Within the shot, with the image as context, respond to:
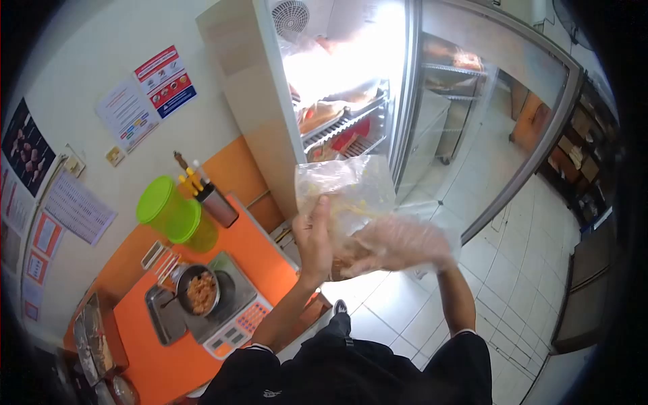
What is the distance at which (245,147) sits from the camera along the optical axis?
3.122ft

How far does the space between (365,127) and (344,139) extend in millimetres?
111

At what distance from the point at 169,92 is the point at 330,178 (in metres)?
0.855

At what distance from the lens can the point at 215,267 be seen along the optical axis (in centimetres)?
70.9

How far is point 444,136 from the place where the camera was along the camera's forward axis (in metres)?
1.521

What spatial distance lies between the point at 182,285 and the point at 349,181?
2.306 feet

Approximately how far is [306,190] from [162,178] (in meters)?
0.584

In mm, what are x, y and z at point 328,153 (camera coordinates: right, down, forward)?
(62, -184, 783)

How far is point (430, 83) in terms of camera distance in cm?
65.0

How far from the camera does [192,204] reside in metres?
0.740

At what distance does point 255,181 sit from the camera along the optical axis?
1.095 m

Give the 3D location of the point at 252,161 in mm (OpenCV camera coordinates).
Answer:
(-303, -202, 1016)

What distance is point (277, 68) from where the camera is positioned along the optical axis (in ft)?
1.112

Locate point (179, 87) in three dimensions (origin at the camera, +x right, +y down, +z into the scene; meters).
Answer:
(-0.575, -0.497, 0.663)

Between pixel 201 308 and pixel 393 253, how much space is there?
2.227 ft

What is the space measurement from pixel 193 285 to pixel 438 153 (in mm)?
2132

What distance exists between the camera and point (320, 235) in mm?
264

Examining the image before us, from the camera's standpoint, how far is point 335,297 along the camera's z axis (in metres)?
1.640
